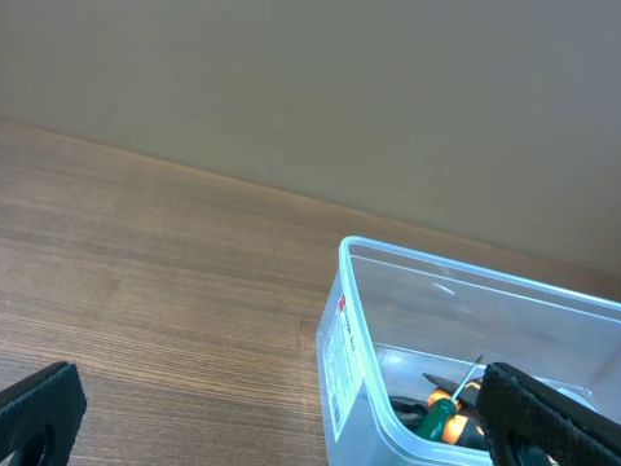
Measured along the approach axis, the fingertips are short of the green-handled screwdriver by fifteen centimetres.
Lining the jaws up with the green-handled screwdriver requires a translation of twelve centimetres right and eighteen centimetres down.
